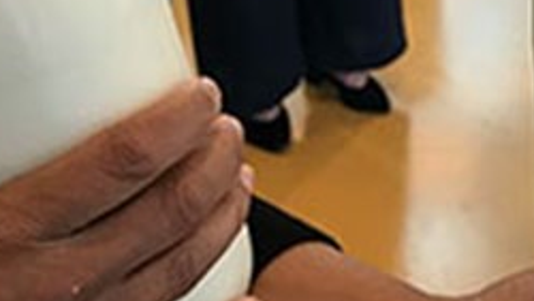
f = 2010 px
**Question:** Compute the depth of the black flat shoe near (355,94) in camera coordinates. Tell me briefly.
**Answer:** Somewhere near 4.04 m.

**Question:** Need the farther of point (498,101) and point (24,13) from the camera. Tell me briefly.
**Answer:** Looks like point (498,101).

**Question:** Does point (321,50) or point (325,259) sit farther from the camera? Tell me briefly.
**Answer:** point (321,50)

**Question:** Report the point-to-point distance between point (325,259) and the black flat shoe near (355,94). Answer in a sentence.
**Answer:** My estimate is 1.71 m.

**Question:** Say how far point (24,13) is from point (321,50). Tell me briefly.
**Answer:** Roughly 2.07 m.

